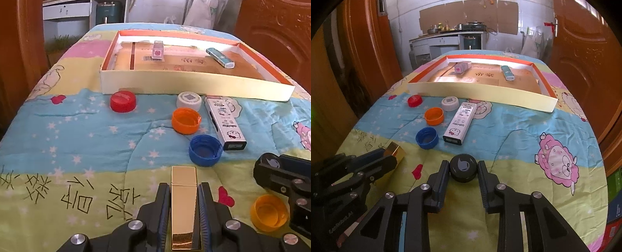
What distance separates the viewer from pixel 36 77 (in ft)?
0.840

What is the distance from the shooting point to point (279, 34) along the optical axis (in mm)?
660

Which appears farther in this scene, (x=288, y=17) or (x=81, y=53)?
(x=288, y=17)

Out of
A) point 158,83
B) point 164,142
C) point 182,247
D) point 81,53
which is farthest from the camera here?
point 81,53

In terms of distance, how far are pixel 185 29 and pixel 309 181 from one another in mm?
629

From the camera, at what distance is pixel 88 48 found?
0.373 metres

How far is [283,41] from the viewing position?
2.117 feet

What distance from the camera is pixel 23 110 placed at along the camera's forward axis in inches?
7.91

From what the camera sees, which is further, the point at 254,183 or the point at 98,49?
the point at 98,49

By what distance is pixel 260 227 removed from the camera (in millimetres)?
109

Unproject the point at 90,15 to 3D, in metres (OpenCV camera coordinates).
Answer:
(-0.619, -0.995, 1.428)

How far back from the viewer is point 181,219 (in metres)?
0.098

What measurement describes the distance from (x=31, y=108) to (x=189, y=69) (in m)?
0.247

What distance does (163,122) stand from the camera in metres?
0.203

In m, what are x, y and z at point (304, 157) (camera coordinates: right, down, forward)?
(0.174, 0.035, 0.171)

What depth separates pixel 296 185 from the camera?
94 mm

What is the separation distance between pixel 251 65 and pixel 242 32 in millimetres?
806

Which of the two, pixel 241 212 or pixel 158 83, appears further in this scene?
pixel 158 83

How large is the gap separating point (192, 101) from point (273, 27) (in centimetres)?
83.3

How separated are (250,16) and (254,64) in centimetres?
78.1

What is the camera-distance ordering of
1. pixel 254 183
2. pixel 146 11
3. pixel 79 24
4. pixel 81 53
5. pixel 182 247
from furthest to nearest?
pixel 146 11
pixel 79 24
pixel 81 53
pixel 254 183
pixel 182 247

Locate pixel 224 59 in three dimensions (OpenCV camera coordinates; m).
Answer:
(0.127, -0.130, 0.329)

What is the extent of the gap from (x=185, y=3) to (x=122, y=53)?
1952mm
